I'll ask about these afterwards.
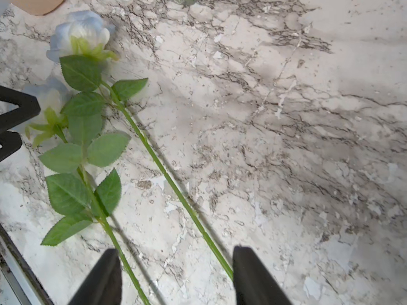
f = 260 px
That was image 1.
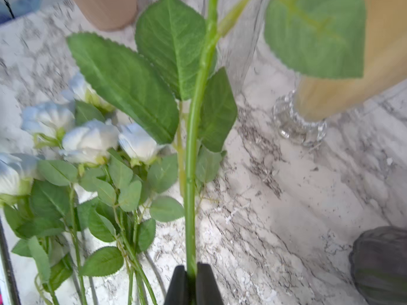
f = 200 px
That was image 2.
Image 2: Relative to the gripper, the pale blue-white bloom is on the left.
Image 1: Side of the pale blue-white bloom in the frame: left.
